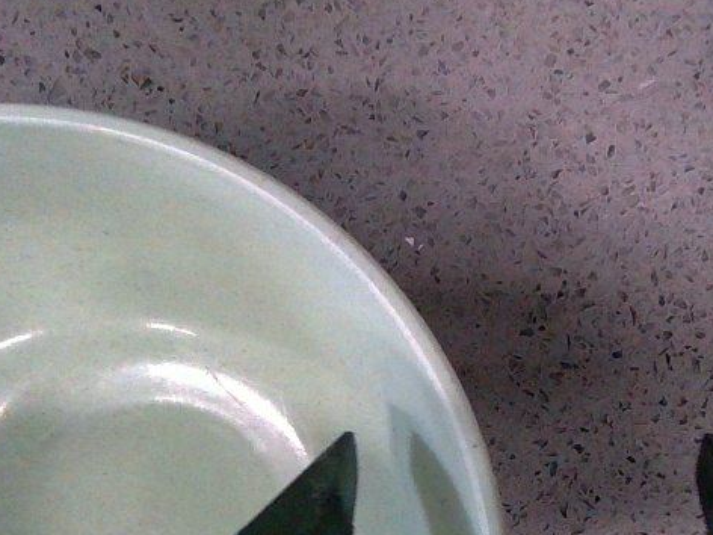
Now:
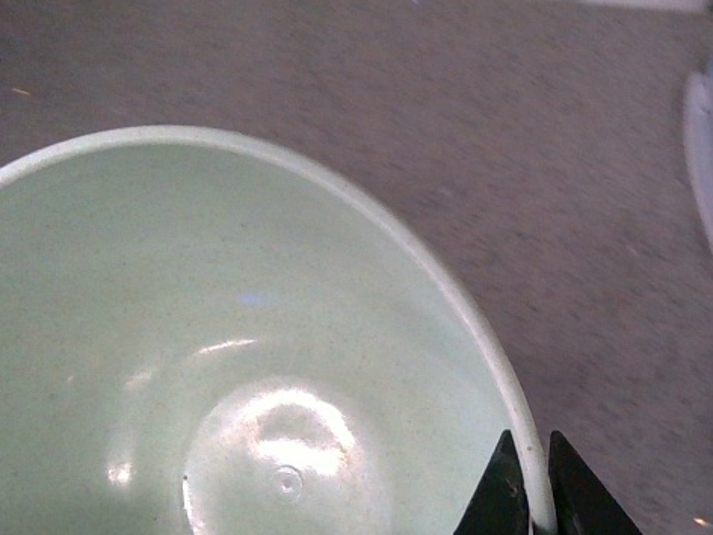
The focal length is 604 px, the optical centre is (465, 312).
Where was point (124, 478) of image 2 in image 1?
out of view
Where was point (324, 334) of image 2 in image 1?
moved
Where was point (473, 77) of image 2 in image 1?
out of view
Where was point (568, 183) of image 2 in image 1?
out of view
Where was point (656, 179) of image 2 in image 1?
out of view
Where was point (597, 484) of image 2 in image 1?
on the gripper
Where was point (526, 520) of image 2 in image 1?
on the gripper
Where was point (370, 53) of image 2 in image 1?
out of view
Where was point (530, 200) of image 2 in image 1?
out of view
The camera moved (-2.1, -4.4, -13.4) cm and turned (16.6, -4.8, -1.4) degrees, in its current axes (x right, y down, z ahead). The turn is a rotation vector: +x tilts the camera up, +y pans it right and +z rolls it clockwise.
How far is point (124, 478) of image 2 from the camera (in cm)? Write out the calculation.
Same point in image 1: out of view, so can't triangulate
Estimated depth ≈ 14.2 cm
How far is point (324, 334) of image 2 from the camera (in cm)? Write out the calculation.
Same point in image 1: it moved, so can't triangulate
Estimated depth ≈ 13.4 cm
